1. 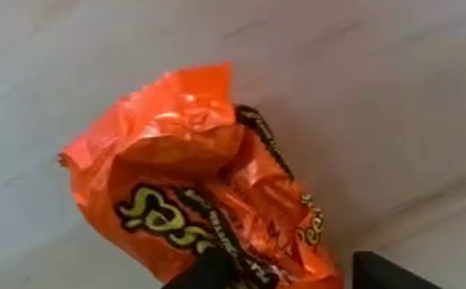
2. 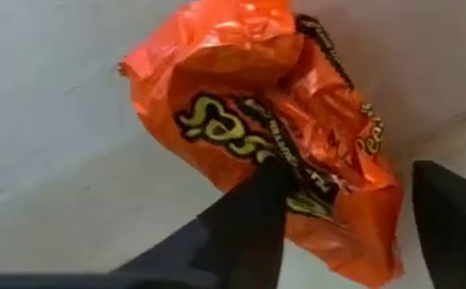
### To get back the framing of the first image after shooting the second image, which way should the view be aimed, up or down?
Up.

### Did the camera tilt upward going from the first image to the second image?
No.

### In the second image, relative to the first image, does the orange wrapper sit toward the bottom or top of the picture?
Top.

